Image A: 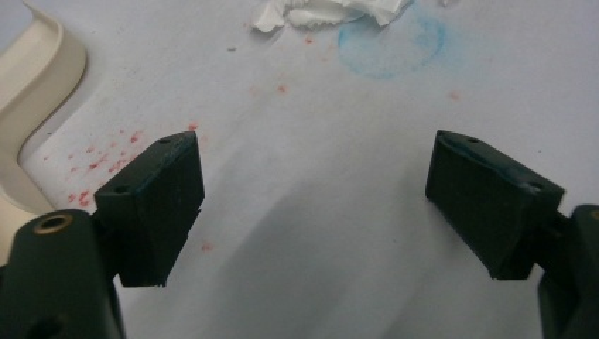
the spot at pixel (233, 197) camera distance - 121 millimeters
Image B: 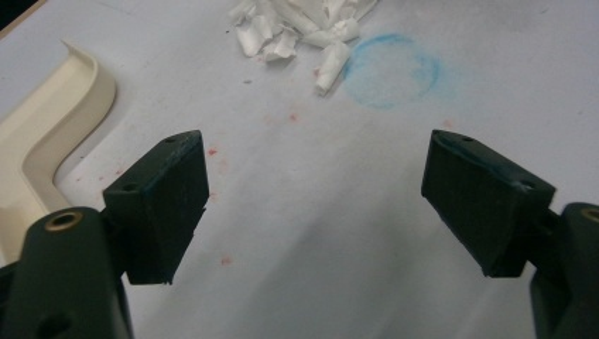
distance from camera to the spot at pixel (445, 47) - 148 millimeters
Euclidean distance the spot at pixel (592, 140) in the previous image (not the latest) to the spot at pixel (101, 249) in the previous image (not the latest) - 139 millimeters
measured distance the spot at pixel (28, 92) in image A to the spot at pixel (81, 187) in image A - 64 millimeters
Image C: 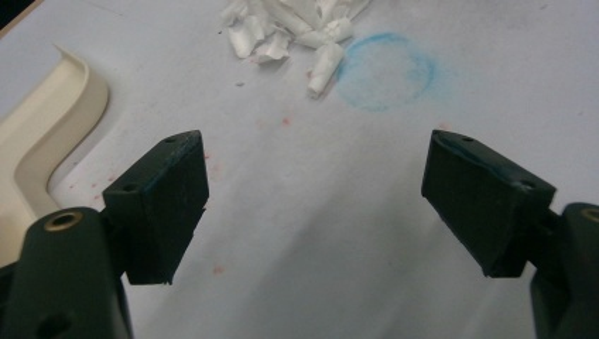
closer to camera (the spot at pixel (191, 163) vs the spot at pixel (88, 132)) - the spot at pixel (191, 163)
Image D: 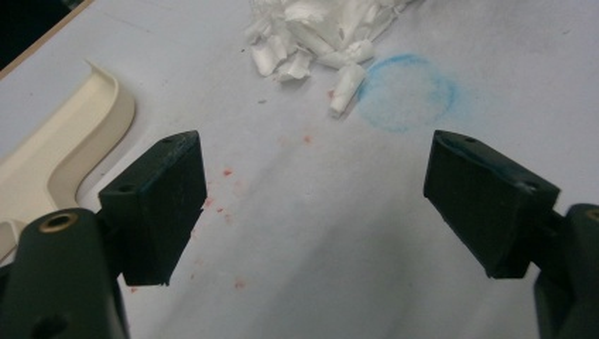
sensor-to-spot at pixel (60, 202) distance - 166 millimeters
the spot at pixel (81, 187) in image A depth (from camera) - 145 millimeters
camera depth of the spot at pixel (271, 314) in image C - 111 millimeters
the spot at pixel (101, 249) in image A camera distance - 60 millimeters
